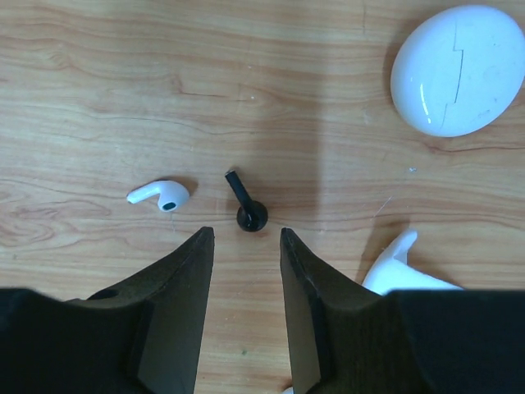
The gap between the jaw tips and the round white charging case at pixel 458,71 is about 0.110 meters.
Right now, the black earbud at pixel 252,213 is 0.014 meters from the gripper tips.
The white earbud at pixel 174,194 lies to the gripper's left.
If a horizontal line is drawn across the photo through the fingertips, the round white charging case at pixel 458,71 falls above it.
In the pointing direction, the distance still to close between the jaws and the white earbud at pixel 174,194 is 0.017 meters.
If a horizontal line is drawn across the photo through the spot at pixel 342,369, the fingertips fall above it.
